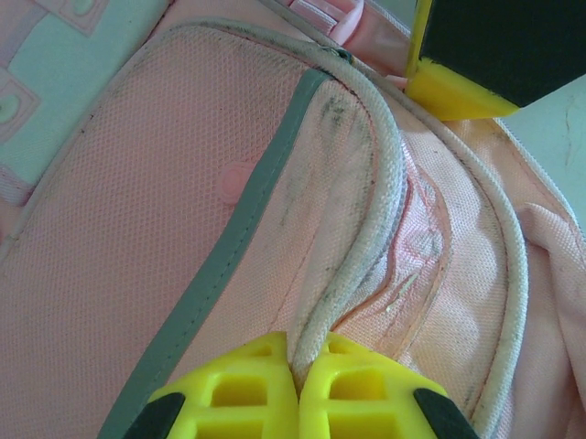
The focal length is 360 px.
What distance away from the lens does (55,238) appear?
0.443 feet

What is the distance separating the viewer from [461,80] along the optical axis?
0.101m

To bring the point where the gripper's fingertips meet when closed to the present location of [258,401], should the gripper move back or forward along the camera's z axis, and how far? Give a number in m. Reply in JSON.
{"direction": "back", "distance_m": 0.023}

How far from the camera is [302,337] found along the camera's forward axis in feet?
0.248

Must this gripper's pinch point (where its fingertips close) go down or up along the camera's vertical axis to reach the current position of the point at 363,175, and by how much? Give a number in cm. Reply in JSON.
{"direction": "up", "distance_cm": 4.5}

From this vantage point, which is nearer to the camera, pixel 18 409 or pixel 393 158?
pixel 393 158

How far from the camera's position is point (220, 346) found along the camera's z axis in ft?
0.349

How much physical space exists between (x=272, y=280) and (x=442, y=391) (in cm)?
5.1

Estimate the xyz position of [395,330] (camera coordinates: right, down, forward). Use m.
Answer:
(0.028, 0.031, 0.099)

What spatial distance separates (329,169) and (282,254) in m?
0.027

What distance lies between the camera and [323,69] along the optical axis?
0.335 ft

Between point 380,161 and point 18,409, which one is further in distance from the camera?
point 18,409

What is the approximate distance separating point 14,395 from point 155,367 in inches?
2.71

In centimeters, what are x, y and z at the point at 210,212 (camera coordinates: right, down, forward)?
(-2.7, -0.2, 11.8)

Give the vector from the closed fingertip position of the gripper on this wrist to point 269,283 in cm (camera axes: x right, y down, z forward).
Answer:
(-0.8, -1.7, 0.7)

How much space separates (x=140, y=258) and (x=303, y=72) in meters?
0.081

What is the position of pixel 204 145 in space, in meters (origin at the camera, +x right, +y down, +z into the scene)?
(-0.030, -0.025, 0.121)

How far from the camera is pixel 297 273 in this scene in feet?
0.316

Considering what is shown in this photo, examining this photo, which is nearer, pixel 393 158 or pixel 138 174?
pixel 393 158

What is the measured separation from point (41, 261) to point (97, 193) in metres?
0.036

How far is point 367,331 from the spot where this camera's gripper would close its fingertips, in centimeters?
1.9

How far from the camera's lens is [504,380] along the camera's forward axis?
0.327 feet

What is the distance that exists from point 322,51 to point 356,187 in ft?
0.150

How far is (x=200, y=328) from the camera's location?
11.0 centimetres

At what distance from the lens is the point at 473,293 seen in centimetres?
10.6
